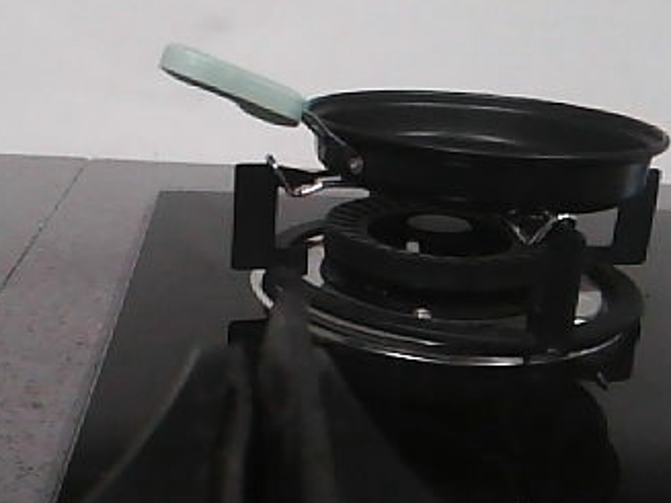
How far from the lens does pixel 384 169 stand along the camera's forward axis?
1.322 ft

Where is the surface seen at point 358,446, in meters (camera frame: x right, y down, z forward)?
(0.002, 0.019, 0.098)

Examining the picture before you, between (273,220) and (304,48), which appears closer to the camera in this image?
(273,220)

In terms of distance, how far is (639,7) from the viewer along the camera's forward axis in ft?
2.41

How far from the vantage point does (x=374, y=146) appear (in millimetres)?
400

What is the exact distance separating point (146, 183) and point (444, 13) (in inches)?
9.71

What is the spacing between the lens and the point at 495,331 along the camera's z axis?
0.42m

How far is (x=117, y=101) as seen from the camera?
0.73 meters

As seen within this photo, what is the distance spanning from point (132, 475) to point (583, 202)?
0.35m

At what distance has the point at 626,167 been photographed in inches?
16.35

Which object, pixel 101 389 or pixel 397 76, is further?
pixel 397 76

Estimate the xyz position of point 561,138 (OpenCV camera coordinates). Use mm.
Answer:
(114, -57, 514)

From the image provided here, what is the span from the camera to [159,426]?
0.10m

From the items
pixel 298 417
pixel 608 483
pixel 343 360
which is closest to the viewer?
pixel 298 417

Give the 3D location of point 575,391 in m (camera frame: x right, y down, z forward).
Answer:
(0.093, 0.054, 0.403)

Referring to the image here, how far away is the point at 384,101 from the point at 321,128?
0.14 m

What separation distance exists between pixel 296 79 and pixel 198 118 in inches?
3.09

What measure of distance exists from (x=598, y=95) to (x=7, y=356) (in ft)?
1.65

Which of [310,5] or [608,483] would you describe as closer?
[608,483]

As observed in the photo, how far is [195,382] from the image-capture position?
10.9 cm

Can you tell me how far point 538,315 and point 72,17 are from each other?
43.9 cm

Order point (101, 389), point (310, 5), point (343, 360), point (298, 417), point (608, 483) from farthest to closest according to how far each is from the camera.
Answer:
point (310, 5), point (343, 360), point (101, 389), point (608, 483), point (298, 417)

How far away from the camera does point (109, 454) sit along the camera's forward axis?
33.4 centimetres
